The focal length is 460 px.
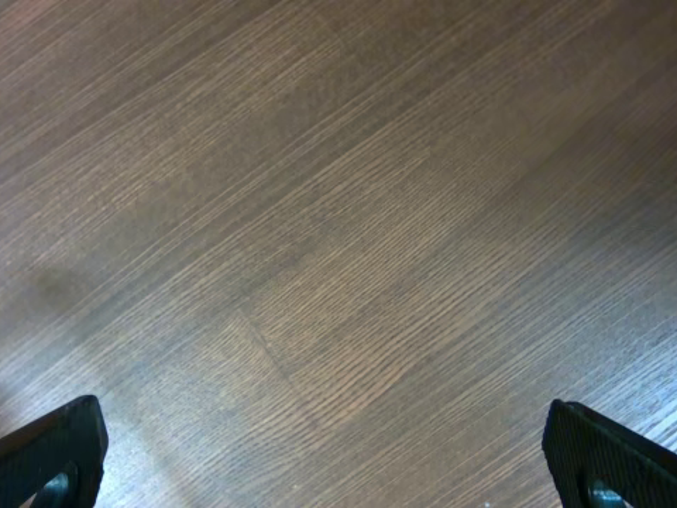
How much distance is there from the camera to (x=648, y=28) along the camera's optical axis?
1.021ft

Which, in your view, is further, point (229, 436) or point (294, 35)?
point (294, 35)

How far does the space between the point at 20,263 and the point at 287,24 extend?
0.253 meters

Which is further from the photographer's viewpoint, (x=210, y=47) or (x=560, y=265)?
(x=210, y=47)

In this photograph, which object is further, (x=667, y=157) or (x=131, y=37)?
(x=131, y=37)

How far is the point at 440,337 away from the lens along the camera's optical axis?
297 mm

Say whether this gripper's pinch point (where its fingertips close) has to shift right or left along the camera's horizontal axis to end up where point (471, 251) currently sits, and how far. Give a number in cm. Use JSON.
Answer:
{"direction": "right", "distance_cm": 8.9}

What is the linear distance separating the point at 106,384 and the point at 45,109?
20.2 centimetres

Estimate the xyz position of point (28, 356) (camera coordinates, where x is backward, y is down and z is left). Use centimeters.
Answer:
(-31.0, 7.0, 21.2)

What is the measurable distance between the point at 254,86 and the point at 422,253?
0.165m

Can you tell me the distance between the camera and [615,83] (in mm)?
308

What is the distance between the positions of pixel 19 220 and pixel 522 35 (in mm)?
377

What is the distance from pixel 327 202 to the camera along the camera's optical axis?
0.310 meters

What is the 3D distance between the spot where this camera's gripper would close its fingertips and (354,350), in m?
0.207

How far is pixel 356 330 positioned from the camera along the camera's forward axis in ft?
0.986

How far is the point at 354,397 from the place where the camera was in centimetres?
29.6

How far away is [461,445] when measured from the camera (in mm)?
290

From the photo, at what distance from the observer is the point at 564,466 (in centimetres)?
8.8

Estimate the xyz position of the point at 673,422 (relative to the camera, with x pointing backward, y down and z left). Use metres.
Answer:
(-0.285, 0.105, -0.209)

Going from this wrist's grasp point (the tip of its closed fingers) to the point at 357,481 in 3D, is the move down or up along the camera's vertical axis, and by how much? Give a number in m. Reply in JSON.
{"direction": "down", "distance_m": 0.111}

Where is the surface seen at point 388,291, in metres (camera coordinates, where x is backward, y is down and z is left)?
(-0.302, 0.025, -0.033)

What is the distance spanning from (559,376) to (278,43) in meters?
0.294

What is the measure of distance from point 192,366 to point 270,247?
9.4 centimetres

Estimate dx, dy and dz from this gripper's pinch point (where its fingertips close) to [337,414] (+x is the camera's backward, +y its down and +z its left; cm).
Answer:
(-20.1, 6.9, 0.0)

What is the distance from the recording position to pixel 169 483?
297 mm
